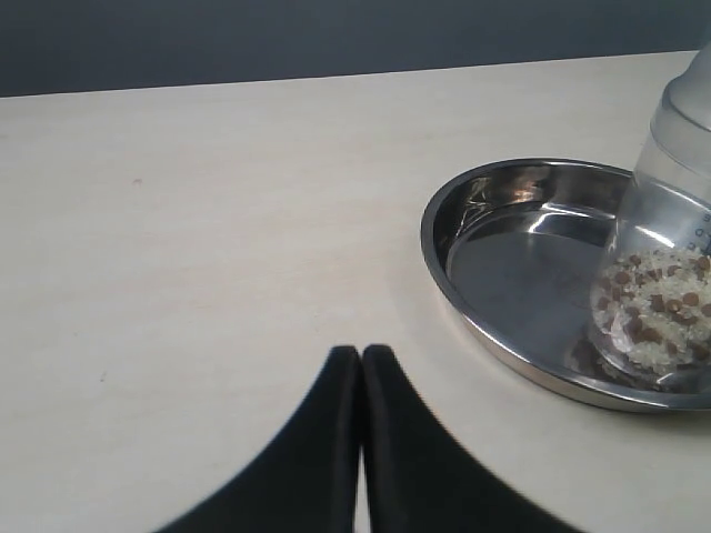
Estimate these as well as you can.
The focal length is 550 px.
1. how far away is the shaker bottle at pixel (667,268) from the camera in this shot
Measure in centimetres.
28.8 centimetres
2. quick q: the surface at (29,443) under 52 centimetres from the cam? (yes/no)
yes
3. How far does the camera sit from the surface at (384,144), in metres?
0.542 metres
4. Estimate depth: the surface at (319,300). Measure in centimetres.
36.9 centimetres
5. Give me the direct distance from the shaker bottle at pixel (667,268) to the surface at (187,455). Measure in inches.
10.4 inches
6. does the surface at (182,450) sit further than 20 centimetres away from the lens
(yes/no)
yes
